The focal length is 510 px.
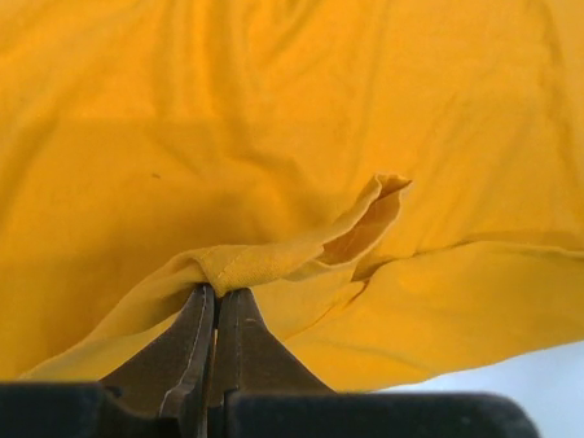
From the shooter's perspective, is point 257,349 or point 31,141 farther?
point 31,141

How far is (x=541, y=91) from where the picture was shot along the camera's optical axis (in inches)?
16.53

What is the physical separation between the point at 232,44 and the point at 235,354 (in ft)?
0.818

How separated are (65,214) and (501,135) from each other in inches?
12.56

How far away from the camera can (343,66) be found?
1.124ft

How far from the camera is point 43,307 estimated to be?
10.14 inches

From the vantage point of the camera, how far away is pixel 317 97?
333 mm

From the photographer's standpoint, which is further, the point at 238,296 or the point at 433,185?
the point at 433,185

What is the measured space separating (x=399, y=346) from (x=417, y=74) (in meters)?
0.192

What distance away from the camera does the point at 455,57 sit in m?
0.383

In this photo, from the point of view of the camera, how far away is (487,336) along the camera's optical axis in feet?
1.299

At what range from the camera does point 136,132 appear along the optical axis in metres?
0.282

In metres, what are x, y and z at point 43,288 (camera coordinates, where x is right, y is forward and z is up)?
(-0.132, 0.258, -0.037)

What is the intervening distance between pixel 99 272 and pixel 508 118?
32.0 centimetres

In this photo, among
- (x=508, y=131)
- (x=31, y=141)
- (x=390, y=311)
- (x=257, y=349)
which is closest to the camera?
(x=257, y=349)

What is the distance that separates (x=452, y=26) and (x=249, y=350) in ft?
1.163

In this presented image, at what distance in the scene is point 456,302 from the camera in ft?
1.256

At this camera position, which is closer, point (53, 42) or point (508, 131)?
point (53, 42)

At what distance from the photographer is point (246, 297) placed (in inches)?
5.23

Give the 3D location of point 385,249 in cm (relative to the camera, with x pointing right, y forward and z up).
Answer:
(6.4, 35.6, -2.1)

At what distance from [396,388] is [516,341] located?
115 millimetres

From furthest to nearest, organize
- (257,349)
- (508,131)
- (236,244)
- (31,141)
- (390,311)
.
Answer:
(508,131) → (390,311) → (236,244) → (31,141) → (257,349)

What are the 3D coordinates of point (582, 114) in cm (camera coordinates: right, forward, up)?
(23.7, 43.9, 8.5)
